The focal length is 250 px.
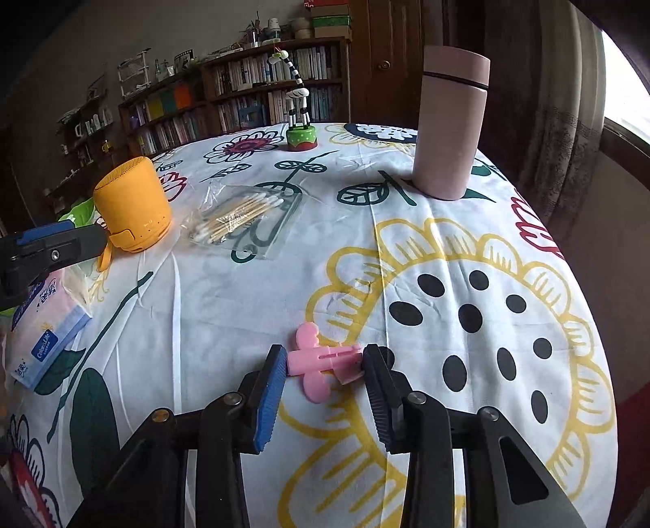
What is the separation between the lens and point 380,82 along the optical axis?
1.091 metres

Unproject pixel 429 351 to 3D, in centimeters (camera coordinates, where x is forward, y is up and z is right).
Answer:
(12.5, -3.5, 5.6)

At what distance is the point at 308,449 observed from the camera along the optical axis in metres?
0.097

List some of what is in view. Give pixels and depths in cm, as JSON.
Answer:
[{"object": "floral tablecloth", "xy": [406, 251], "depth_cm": 17.5}]

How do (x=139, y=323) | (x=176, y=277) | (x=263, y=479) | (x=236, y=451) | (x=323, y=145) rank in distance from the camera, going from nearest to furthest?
1. (x=236, y=451)
2. (x=263, y=479)
3. (x=139, y=323)
4. (x=176, y=277)
5. (x=323, y=145)

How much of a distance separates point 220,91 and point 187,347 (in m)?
1.614

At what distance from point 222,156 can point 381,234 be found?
32.2 cm

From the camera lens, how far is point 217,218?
0.206 meters

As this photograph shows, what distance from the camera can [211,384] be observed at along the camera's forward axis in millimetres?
118

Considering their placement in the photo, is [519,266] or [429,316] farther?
[519,266]

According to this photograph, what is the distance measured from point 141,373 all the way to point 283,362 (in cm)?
9.8

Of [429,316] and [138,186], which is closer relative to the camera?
[429,316]

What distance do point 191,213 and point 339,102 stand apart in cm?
128.7

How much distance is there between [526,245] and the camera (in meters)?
0.179

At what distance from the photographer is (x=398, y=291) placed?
152 millimetres

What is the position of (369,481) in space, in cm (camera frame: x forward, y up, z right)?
(8.5, -8.6, 1.9)

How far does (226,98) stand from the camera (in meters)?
1.092

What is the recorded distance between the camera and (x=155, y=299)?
0.520ft
